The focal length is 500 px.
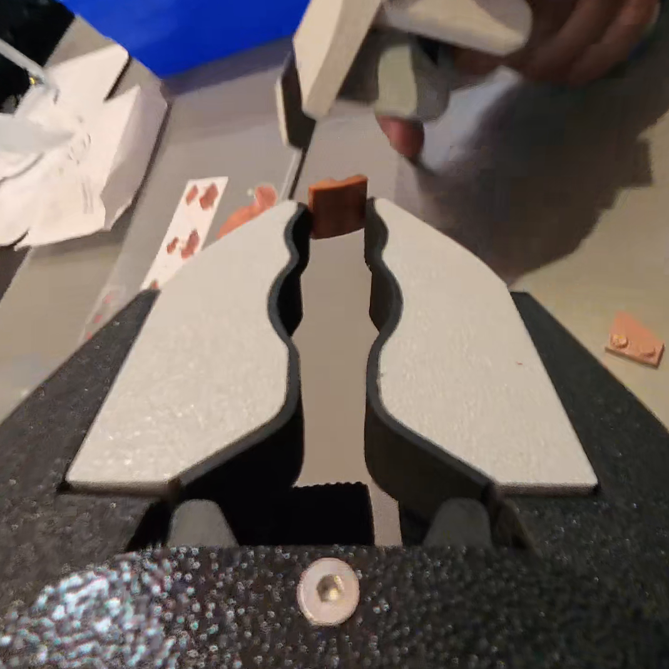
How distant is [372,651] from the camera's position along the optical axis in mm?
51

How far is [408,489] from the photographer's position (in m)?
0.076

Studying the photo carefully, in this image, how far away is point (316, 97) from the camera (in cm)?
12.1

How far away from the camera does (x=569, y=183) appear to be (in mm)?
201

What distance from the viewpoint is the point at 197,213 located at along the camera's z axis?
30.6cm

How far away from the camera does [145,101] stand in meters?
0.348

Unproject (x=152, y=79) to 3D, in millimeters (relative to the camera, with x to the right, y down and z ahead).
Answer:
(-158, -225, 405)

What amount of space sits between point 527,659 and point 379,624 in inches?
0.52

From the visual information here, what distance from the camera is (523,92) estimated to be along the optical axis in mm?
224

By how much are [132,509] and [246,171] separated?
0.878 ft

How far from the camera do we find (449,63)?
0.585ft

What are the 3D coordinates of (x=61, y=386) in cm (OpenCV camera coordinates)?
(-4.0, 0.6, 7.7)

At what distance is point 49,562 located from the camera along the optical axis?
6.0 cm

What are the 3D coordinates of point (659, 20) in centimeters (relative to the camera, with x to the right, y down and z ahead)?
(14.6, -14.2, 20.3)
